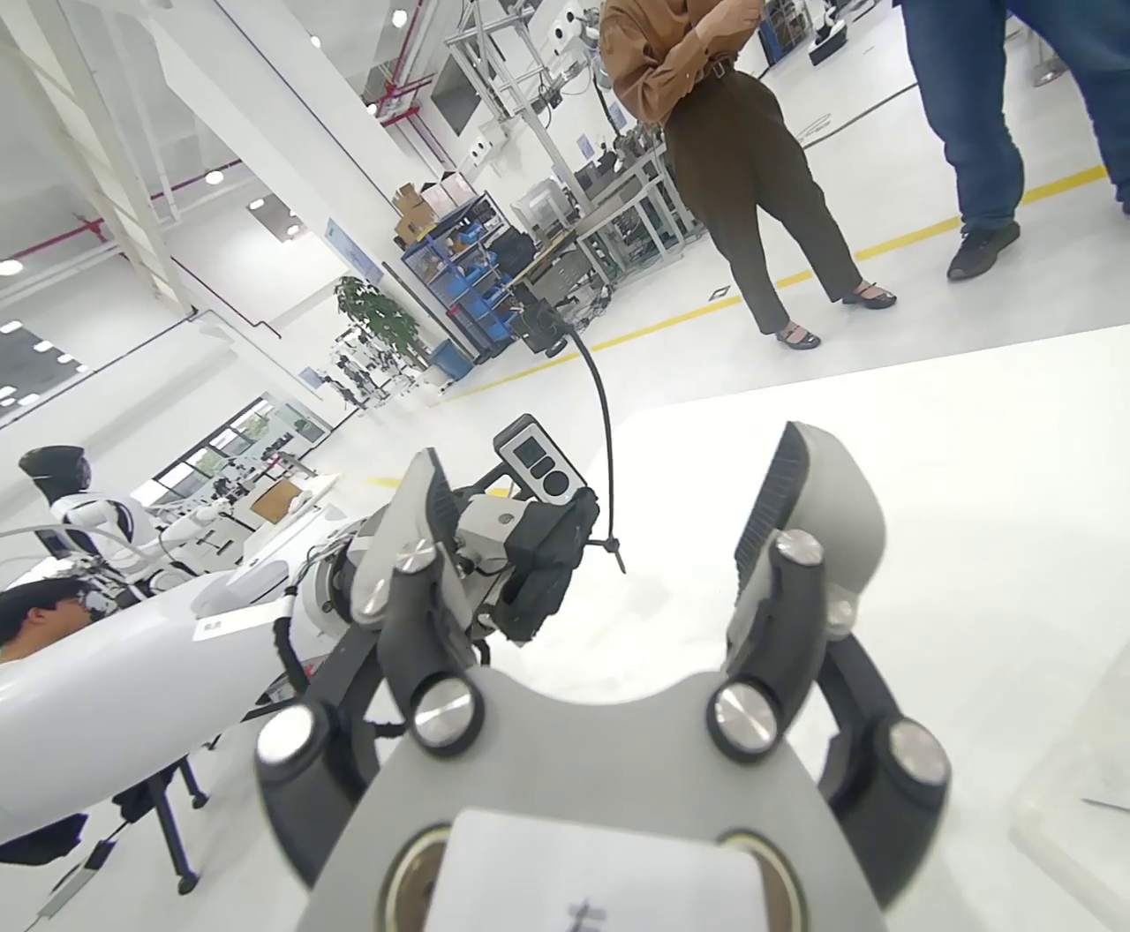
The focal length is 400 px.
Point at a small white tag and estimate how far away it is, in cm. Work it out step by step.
Pixel: (512, 872)
Opposite edges: (440, 870), (758, 870)
Size in the image = 758 − 440 = 318 px
Actual size ≈ 3.4 cm
Depth = focal length × actual size ÷ size in the image = 400 × 3.4 ÷ 318 = 4.3 cm
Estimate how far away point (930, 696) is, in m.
0.212
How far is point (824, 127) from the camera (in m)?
3.378
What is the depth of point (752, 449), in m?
0.422
